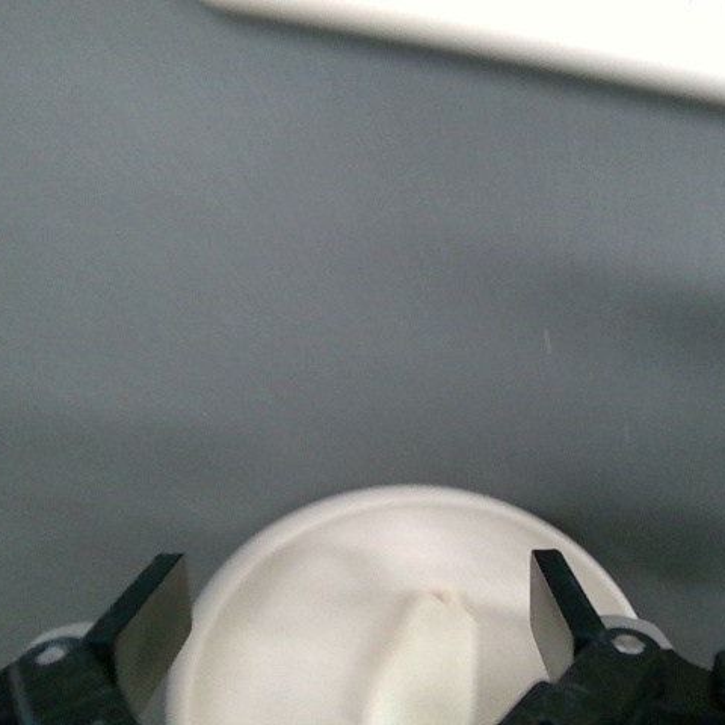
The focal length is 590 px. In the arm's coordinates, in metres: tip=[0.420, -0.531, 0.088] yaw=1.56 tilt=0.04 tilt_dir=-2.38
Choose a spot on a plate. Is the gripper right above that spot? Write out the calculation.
Plate: pixel (304, 589)
Spot straight below the gripper: (380, 499)
Error right in the picture ≈ -0.035 m
Error up in the picture ≈ -0.039 m
Picture right, in the arm's axes = (cos(yaw), sin(yaw)) = (cos(1.56), sin(1.56)) = (0.011, 1.000)
Picture up, in the arm's axes = (-sin(yaw), cos(yaw)) = (-1.000, 0.011)
Move = error right * picture right + error up * picture up = -0.035 * (0.011, 1.000) + (-0.039) * (-1.000, 0.011) = (0.039, -0.035) m
Target = tip + move = (0.420, -0.531) + (0.039, -0.035) = (0.459, -0.566) m
Distance to move = sqrt(0.039^2 + (-0.035)^2) = 0.052 m
Lined up (within 0.02 m)? 0.052 >= 0.02, so no
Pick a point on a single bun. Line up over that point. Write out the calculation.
Single bun: pixel (425, 657)
Spot straight below the gripper: (380, 499)
Error right in the picture ≈ 0.018 m
Error up in the picture ≈ -0.069 m
Picture right, in the arm's axes = (cos(yaw), sin(yaw)) = (cos(1.56), sin(1.56)) = (0.011, 1.000)
Picture up, in the arm's axes = (-sin(yaw), cos(yaw)) = (-1.000, 0.011)
Move = error right * picture right + error up * picture up = 0.018 * (0.011, 1.000) + (-0.069) * (-1.000, 0.011) = (0.069, 0.017) m
Target = tip + move = (0.420, -0.531) + (0.069, 0.017) = (0.489, -0.514) m
Distance to move = sqrt(0.069^2 + 0.017^2) = 0.071 m
Lined up already (within 0.02 m)? 0.071 >= 0.02, so no
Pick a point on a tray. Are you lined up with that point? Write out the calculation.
Tray: pixel (591, 40)
Spot straight below the gripper: (380, 499)
Error right in the picture ≈ 0.090 m
Error up in the picture ≈ 0.190 m
Picture right, in the arm's axes = (cos(yaw), sin(yaw)) = (cos(1.56), sin(1.56)) = (0.011, 1.000)
Picture up, in the arm's axes = (-sin(yaw), cos(yaw)) = (-1.000, 0.011)
Move = error right * picture right + error up * picture up = 0.090 * (0.011, 1.000) + 0.190 * (-1.000, 0.011) = (-0.189, 0.092) m
Target = tip + move = (0.420, -0.531) + (-0.189, 0.092) = (0.231, -0.439) m
Distance to move = sqrt((-0.189)^2 + 0.092^2) = 0.210 m
Lined up (within 0.02 m)? 0.210 >= 0.02, so no
